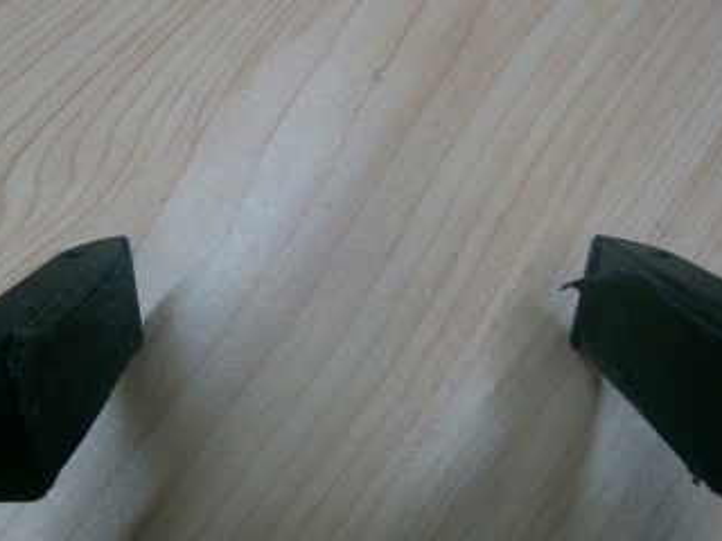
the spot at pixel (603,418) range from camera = 9.5 cm
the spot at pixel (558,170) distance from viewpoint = 11.9 cm
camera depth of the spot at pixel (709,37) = 14.4 cm
